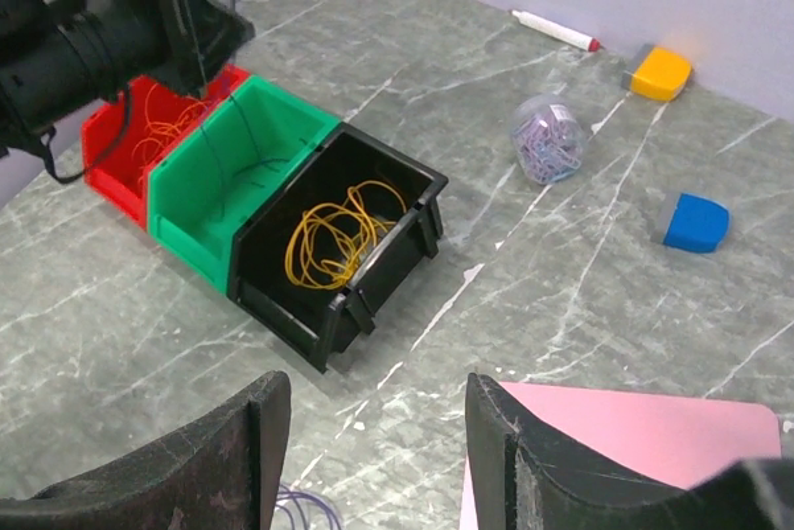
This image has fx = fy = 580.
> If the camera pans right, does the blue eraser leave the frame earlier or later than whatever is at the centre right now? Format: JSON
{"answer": "later"}
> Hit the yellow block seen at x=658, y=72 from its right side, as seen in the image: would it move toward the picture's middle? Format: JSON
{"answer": "yes"}
